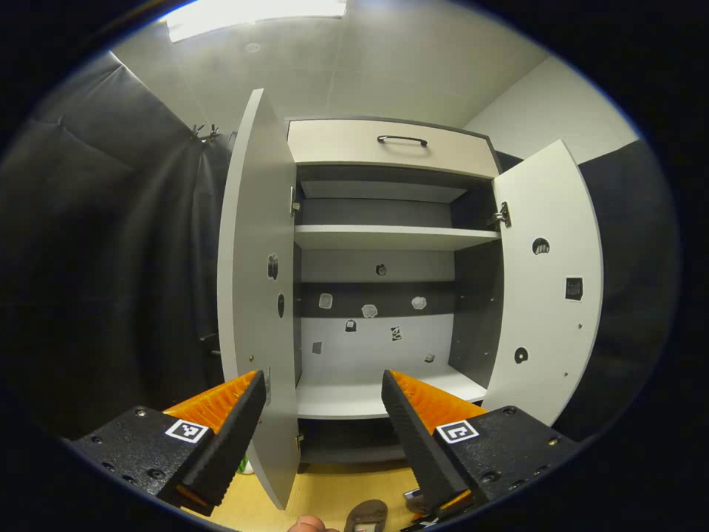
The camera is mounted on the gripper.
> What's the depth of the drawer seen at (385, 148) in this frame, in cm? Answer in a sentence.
Relative to the camera, the drawer seen at (385, 148) sits at a depth of 46.4 cm.
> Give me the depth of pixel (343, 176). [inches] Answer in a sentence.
The range from the camera to pixel (343, 176) is 20.3 in.
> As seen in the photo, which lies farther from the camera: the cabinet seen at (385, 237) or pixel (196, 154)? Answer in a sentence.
Checking the cabinet seen at (385, 237) against pixel (196, 154), the farther from the camera turns out to be pixel (196, 154).
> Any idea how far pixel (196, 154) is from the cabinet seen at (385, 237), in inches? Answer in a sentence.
From pixel (196, 154) to the cabinet seen at (385, 237) it is 34.7 in.
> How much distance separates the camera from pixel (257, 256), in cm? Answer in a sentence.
The camera is separated from pixel (257, 256) by 23.1 cm.
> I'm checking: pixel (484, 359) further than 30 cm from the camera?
Yes.
